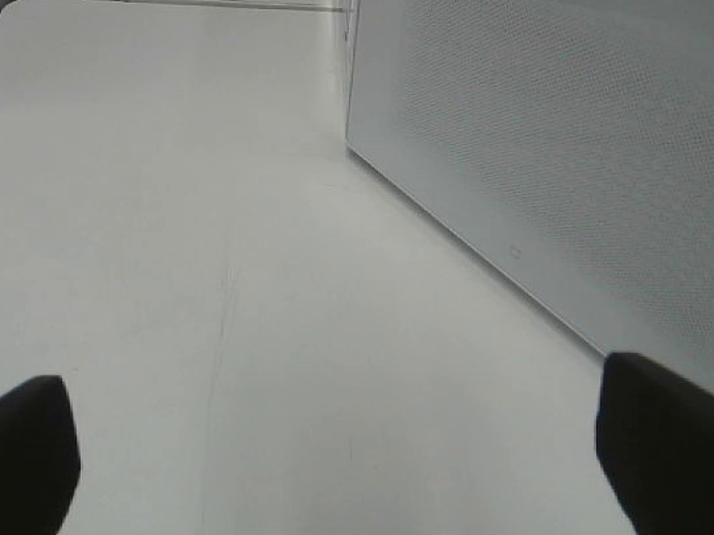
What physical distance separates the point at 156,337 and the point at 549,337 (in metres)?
0.26

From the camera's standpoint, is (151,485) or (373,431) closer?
(151,485)

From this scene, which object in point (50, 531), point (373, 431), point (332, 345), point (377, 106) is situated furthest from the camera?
point (377, 106)

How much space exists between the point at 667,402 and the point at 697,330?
0.29 metres

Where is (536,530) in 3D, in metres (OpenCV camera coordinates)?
(0.096, 0.141, 0.359)

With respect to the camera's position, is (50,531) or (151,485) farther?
(151,485)

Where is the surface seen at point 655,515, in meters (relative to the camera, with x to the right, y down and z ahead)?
(0.047, 0.039, 0.107)

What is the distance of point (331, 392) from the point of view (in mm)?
399

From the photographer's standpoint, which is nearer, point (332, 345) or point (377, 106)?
point (332, 345)

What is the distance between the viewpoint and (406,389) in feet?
1.33

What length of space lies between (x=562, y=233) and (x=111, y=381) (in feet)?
0.93

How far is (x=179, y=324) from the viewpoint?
0.42 metres

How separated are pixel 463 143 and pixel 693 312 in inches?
6.50

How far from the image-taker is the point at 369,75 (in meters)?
0.46

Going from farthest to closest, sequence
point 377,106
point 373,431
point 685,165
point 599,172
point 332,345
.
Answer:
point 377,106
point 332,345
point 373,431
point 599,172
point 685,165

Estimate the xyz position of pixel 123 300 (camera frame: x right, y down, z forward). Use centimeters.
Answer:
(-15.4, 2.2, 42.9)

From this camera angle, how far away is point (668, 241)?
0.34 m

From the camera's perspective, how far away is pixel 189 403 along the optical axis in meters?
0.39

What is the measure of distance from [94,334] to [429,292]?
0.22 m

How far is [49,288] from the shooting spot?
1.411 feet

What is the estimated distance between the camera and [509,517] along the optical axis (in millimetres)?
362

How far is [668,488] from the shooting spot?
103mm

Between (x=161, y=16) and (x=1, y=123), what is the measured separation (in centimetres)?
20.1
